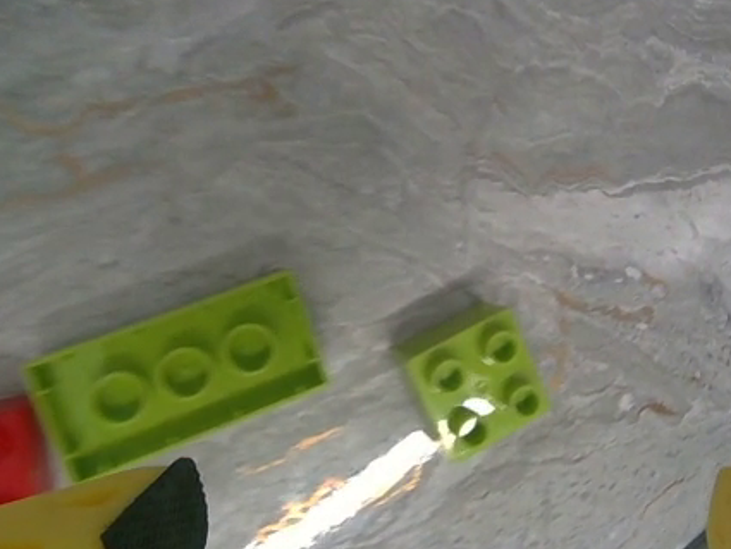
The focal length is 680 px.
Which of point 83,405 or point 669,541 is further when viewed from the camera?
point 669,541

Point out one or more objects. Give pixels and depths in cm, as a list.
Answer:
- lime green rectangular plastic brick (181, 369): 17.1 cm
- lime green square plastic brick (477, 379): 17.6 cm

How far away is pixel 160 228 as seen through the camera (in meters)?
0.178

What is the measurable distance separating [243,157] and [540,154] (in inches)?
3.38

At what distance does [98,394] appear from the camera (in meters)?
0.168

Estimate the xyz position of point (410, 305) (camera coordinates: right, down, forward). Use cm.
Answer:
(1.3, 0.9, 19.2)

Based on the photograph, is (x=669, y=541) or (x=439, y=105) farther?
(x=669, y=541)

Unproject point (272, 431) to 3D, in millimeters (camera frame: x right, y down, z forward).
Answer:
(-24, 42, 187)

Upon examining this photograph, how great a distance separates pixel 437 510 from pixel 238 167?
112mm

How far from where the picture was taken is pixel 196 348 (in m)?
0.173

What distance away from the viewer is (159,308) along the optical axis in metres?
0.179

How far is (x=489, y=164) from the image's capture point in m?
0.194

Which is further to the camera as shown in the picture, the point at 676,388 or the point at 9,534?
the point at 676,388

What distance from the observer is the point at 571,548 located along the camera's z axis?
0.207m

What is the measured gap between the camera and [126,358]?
0.557 feet

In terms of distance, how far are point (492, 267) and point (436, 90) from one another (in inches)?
2.12

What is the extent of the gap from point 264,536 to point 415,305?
0.244 feet

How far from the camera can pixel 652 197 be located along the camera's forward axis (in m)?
0.205
